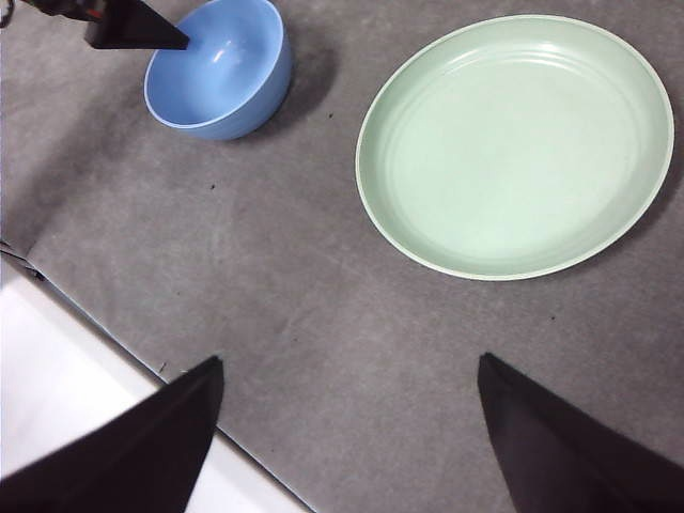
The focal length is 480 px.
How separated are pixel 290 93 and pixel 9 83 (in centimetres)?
42.3

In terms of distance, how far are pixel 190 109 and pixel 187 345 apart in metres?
0.218

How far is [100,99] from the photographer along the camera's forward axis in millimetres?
533

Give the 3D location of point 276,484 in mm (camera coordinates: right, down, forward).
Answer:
(-49, 151, 318)

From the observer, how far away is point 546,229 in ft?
1.033

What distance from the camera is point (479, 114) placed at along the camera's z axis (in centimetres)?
36.0

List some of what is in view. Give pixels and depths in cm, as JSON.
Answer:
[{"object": "bowl", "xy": [219, 70], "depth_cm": 46.8}, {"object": "empty plate", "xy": [513, 144], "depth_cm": 34.4}]

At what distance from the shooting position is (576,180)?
319 millimetres

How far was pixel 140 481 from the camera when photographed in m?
0.084

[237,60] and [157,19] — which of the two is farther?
[237,60]

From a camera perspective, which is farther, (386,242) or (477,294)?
(386,242)

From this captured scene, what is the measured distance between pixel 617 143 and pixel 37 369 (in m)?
0.489

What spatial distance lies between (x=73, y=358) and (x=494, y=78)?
41.1 cm

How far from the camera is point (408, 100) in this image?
376 mm

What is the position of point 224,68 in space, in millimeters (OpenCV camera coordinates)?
(-121, -180, 468)

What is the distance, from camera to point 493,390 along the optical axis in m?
0.110

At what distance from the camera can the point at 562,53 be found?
354mm

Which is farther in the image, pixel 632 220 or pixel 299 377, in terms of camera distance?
pixel 299 377
